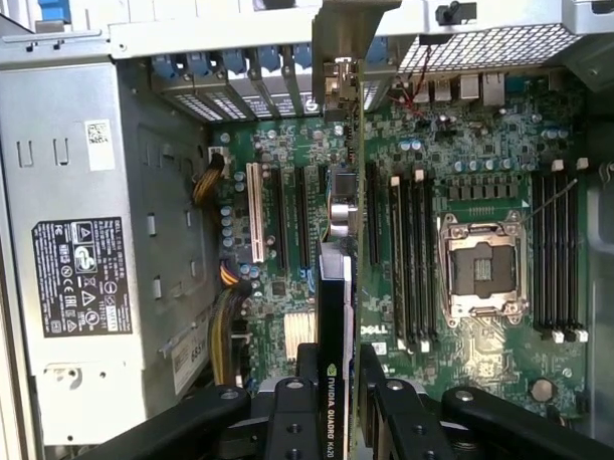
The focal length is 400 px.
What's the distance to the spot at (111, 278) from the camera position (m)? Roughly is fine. 0.21m.
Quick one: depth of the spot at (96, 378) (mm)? 221mm.
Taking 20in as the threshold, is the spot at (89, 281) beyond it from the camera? No.
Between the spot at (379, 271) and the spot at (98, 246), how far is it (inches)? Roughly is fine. 9in.
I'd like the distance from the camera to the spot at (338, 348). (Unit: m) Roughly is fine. 0.13m.
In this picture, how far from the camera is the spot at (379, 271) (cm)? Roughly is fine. 35cm.
